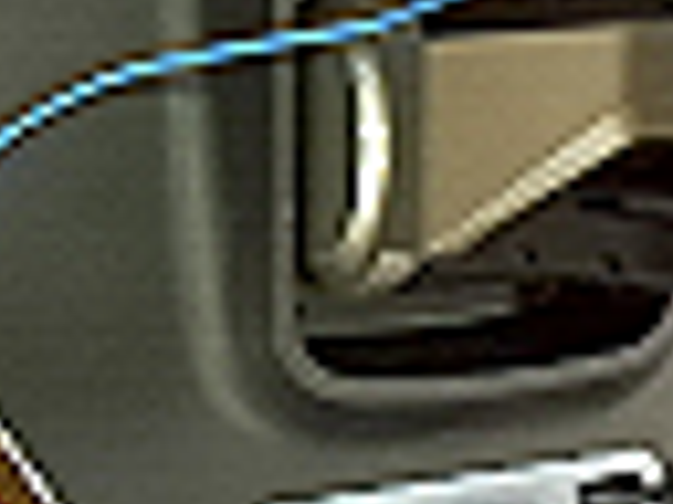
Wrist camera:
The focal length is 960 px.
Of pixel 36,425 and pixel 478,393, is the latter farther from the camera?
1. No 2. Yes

2. Yes

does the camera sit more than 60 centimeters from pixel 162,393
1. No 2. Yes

1. No

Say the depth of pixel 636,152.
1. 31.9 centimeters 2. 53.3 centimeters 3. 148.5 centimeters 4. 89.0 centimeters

1. 31.9 centimeters

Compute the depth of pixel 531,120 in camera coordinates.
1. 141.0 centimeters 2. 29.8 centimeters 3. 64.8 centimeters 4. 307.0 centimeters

2. 29.8 centimeters

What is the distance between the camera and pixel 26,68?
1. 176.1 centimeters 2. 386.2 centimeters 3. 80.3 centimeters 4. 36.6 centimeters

4. 36.6 centimeters

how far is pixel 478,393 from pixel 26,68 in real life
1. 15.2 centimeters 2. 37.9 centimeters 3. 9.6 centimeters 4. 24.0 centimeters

4. 24.0 centimeters

